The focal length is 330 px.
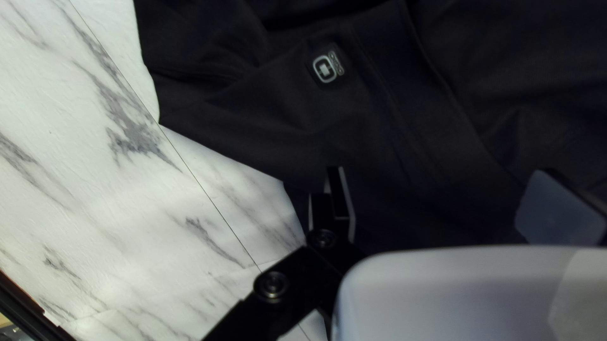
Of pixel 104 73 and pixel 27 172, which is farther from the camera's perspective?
pixel 27 172

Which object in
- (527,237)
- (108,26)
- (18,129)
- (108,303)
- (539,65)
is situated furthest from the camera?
(108,303)

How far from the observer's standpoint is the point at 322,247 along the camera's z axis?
10.1 centimetres

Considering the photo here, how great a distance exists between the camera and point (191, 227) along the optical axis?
0.959 ft

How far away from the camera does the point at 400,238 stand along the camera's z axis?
24.1 centimetres

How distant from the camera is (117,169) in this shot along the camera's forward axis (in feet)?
0.89

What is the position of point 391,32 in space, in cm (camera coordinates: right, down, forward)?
(5.3, -7.6, 18.0)

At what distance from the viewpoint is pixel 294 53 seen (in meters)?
0.20

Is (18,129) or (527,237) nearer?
(527,237)

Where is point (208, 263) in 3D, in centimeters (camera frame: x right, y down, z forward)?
(-8.0, 8.5, 31.1)

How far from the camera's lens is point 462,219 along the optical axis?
0.22m

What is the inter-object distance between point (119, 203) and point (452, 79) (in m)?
0.27

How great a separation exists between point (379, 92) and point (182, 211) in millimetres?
188

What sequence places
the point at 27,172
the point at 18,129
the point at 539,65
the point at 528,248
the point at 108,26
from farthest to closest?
the point at 27,172 → the point at 18,129 → the point at 108,26 → the point at 539,65 → the point at 528,248

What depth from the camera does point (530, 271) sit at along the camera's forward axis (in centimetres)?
7.3

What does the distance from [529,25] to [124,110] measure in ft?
0.85

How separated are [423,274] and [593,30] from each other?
18.4 centimetres

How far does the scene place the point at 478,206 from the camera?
211mm

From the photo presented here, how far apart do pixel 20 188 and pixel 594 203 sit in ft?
1.29

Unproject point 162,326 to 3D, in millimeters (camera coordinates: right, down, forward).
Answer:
(-145, 171, 368)

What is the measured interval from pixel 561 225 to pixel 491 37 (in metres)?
0.10

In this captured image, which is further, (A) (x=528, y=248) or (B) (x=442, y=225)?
(B) (x=442, y=225)

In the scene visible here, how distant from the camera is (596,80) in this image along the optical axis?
0.585 feet
